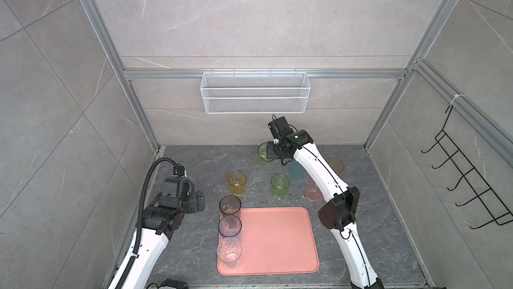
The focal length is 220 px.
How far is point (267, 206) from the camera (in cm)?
99.9
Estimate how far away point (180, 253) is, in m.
0.864
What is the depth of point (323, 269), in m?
0.829
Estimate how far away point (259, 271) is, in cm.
80.9
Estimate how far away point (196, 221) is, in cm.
95.1
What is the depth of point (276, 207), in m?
1.004
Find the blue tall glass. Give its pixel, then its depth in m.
(229, 227), 0.860 m
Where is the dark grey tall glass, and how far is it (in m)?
(228, 203), 0.851 m
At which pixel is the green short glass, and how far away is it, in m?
(279, 185), 1.047 m
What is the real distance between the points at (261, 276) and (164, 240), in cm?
46.0
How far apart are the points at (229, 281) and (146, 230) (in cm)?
44.4
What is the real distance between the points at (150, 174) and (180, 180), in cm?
7.4
